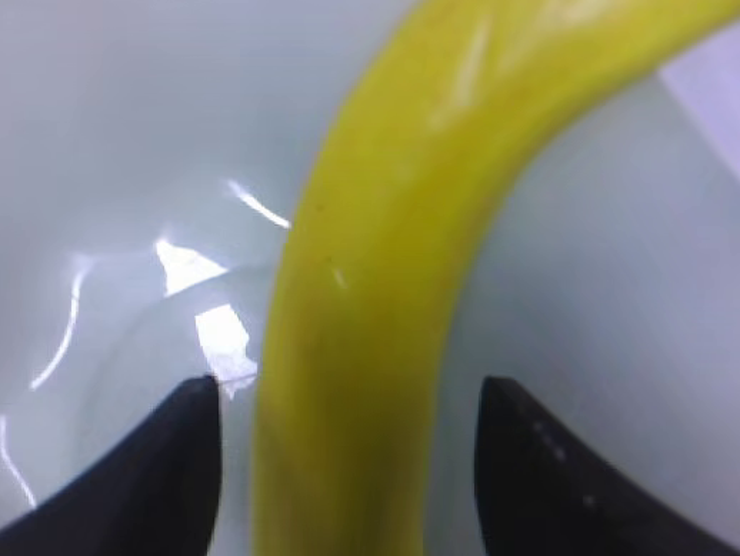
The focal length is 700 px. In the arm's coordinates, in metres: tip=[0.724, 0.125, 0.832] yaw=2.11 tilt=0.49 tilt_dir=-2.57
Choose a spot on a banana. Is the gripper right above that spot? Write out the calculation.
Banana: pixel (349, 286)
Where the gripper would land: (347, 421)
Error right in the picture ~ 0.000 m
Error up in the picture ~ 0.029 m
Picture right, in the arm's axes = (cos(yaw), sin(yaw)) = (cos(2.11), sin(2.11)) = (-0.513, 0.858)
Picture up, in the arm's axes = (-sin(yaw), cos(yaw)) = (-0.858, -0.513)
Move = error right * picture right + error up * picture up = 0.000 * (-0.513, 0.858) + 0.029 * (-0.858, -0.513) = (-0.025, -0.015) m
Goal = tip + move = (0.724, 0.125) + (-0.025, -0.015) = (0.699, 0.110) m
Length of the move = sqrt((-0.025)**2 + (-0.015)**2) = 0.029 m
Lined up (within 0.02 m)? 0.029 >= 0.02, so no
